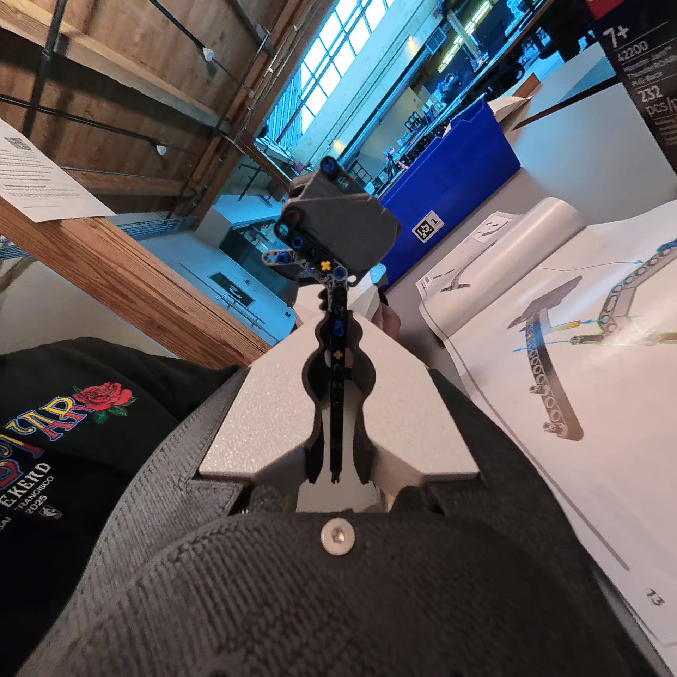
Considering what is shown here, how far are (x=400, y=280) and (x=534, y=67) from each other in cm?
471.2

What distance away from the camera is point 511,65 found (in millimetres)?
2552

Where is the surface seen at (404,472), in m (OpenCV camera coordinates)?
(0.015, 0.031, 0.065)

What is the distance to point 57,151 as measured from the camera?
289.2cm

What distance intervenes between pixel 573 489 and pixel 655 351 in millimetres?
53

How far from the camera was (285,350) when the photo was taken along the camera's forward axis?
0.102m

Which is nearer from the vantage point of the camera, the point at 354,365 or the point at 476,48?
the point at 354,365

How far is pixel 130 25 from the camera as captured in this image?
261.2 centimetres

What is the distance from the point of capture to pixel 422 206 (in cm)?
42.1

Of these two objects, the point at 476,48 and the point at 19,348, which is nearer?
the point at 19,348

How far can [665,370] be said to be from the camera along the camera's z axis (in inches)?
3.56

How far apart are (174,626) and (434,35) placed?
7.439 m

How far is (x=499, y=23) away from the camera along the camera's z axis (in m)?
3.336

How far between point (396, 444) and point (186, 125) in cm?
547.3

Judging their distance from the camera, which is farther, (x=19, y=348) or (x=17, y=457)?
(x=19, y=348)

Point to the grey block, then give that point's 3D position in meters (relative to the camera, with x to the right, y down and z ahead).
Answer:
(340,219), at (0.001, -0.053, 0.127)

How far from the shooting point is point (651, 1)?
4.63 inches

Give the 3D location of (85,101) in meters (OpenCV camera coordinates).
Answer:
(-2.472, -2.310, 2.771)

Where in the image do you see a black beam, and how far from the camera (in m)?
(336, 403), 0.134 m
